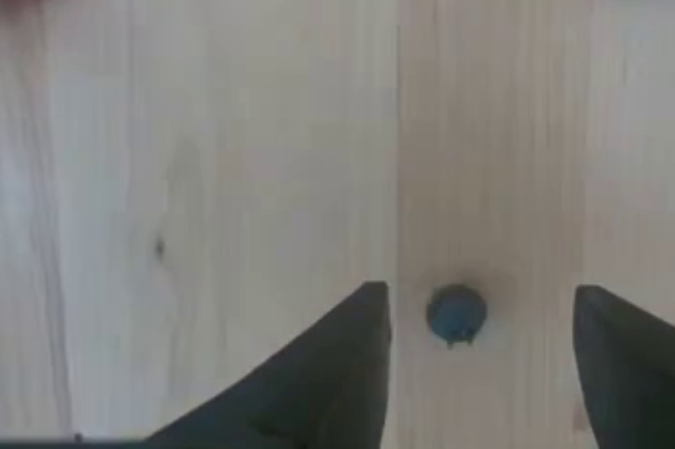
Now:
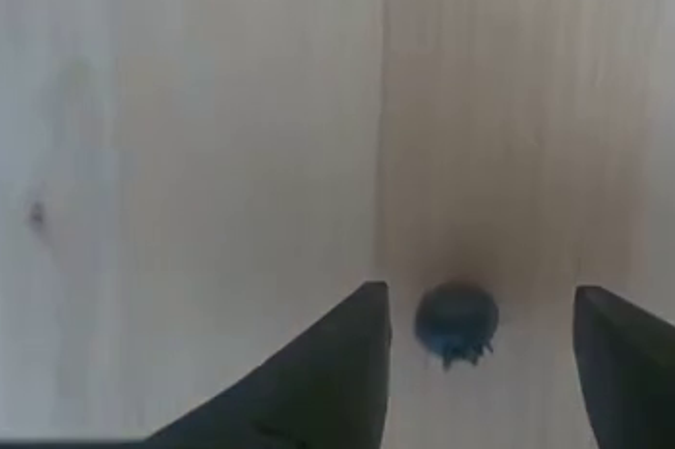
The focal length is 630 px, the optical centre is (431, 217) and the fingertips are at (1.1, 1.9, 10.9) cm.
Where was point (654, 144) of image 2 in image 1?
[596, 180]
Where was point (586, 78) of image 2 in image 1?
[542, 138]
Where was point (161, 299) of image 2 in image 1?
[244, 308]
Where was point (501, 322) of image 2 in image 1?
[489, 313]
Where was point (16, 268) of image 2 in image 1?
[143, 289]
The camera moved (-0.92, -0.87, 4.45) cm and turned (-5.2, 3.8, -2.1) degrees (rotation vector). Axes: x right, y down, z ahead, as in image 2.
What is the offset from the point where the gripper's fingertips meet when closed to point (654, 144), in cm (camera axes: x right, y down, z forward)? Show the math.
Same point in image 1: (596, 180)
Lens distortion: small
With the camera's turn undone = (596, 180) rotated by (5.2, -3.8, 2.1) degrees = (556, 128)
Parallax in x = 556 - 654 = -98 px
Pixels from centre = 556 - 431 = 125 px
Depth = (focal length * move right - pixels from centre * move ahead) / parallax = (630 * (-0.92) - 125 * 4.45) / (-98) = (-579.6 - 556.25) / (-98) = -1135.85 / (-98) = 11.6 cm
Right of the camera = (x - centre x) * depth / focal length = (654 - 431) * 11.6 / 630 = 4.1 cm
Down from the camera = (y - centre y) * depth / focal length = (144 - 217) * 11.6 / 630 = -1.3 cm
From the fingertips = (right, down, depth) - fingertips = (4.1, -1.3, 11.6) - (1.1, 1.9, 10.9) = (3.0, -3.2, 0.7) cm
Between the fingers? no
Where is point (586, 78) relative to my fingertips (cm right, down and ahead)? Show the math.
Same point in image 1: (542, 138)
Lens distortion: small
With the camera's turn undone = (542, 138) rotated by (5.2, -3.8, 2.1) degrees = (505, 84)
Parallax in x = 505 - 586 = -81 px
Pixels from centre = 505 - 431 = 74 px
Depth = (focal length * move right - pixels from centre * move ahead) / parallax = (630 * (-0.92) - 74 * 4.45) / (-81) = (-579.6 - 329.3) / (-81) = -908.9 / (-81) = 11.2 cm
Right of the camera = (x - centre x) * depth / focal length = (586 - 431) * 11.2 / 630 = 2.8 cm
Down from the camera = (y - centre y) * depth / focal length = (78 - 217) * 11.2 / 630 = -2.5 cm
From the fingertips = (right, down, depth) - fingertips = (2.8, -2.5, 11.2) - (1.1, 1.9, 10.9) = (1.7, -4.4, 0.3) cm
Between the fingers? no
